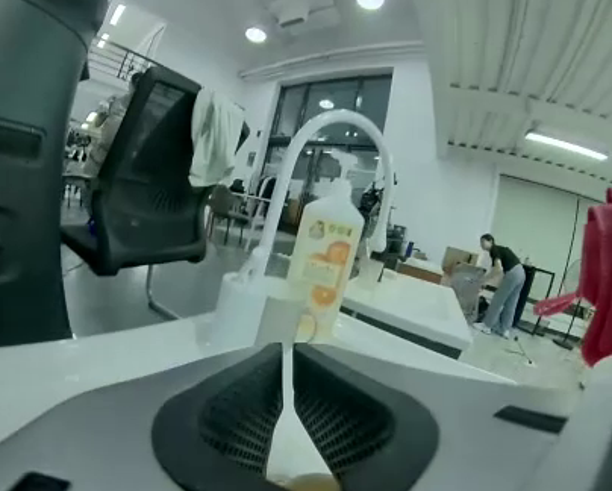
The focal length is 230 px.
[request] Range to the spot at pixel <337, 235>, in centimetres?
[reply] 35.2 centimetres.
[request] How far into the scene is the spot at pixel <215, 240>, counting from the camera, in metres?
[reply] 3.434 metres.
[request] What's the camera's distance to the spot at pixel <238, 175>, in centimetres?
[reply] 605.2 centimetres.
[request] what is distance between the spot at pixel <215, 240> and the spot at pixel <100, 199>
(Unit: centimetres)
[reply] 303.2 centimetres.
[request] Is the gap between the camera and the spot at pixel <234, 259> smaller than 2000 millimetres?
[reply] No.
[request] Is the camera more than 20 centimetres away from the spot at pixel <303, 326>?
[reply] Yes.
